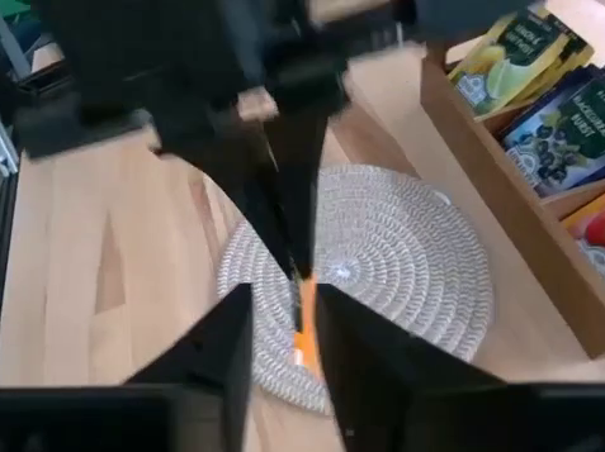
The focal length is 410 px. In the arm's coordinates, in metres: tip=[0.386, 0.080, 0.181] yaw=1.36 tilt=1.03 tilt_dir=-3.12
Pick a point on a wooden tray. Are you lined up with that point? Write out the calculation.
Wooden tray: at (580, 293)
Where the gripper would land, going straight down: (374, 425)
Offset right in the picture ≈ 0.125 m
Offset up in the picture ≈ 0.053 m
Picture right, in the arm's axes = (cos(yaw), sin(yaw)) = (cos(1.36), sin(1.36)) = (0.209, 0.978)
Picture up, in the arm's axes = (-sin(yaw), cos(yaw)) = (-0.978, 0.209)
Move = offset right * picture right + offset up * picture up = 0.125 * (0.209, 0.978) + 0.053 * (-0.978, 0.209) = (-0.026, 0.133) m
Target = tip + move = (0.386, 0.080) + (-0.026, 0.133) = (0.360, 0.213) m
Distance to move = sqrt((-0.026)^2 + 0.133^2) = 0.136 m
Lined up (within 0.02 m)? 0.136 >= 0.02, so no
